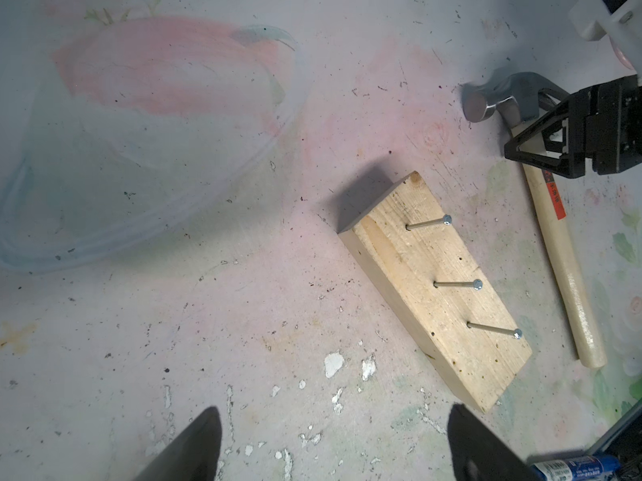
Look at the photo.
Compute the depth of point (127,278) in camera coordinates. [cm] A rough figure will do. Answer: 21 centimetres.
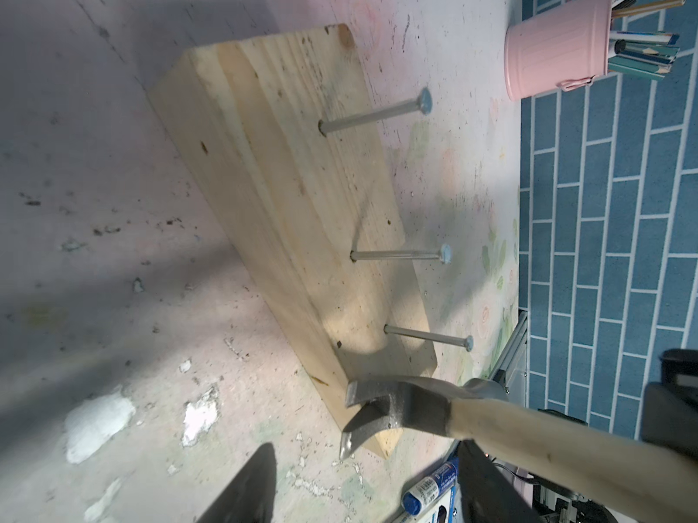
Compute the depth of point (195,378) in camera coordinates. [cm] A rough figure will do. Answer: 13 centimetres.
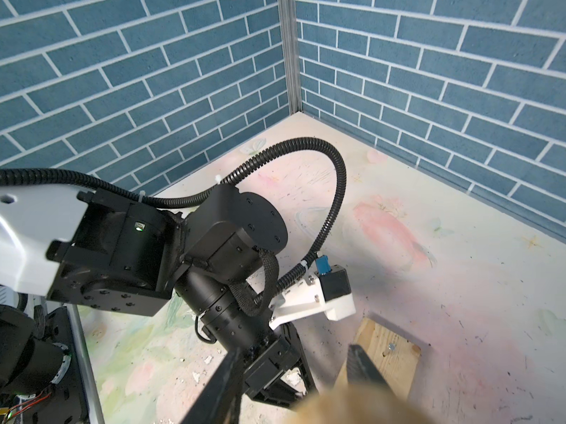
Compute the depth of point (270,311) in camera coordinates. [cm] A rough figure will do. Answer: 24 centimetres.
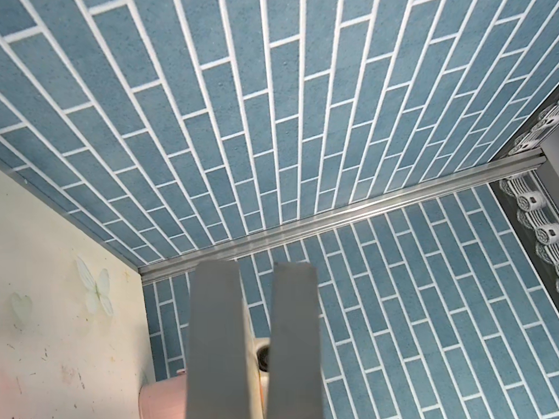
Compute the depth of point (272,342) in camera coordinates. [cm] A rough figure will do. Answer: 9 centimetres.
